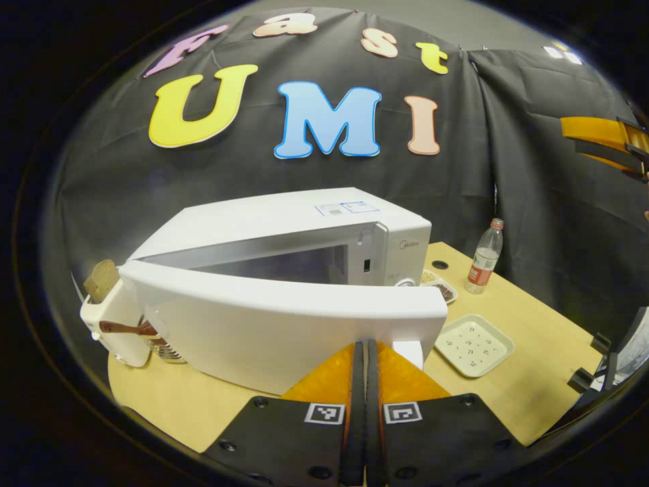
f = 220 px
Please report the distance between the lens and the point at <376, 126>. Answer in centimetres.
63.4cm
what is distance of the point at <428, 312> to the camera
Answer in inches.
4.6in
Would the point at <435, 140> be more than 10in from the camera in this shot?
Yep
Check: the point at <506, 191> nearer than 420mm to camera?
Nope
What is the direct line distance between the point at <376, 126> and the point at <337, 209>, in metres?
0.523m
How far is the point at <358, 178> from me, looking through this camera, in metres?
0.699m
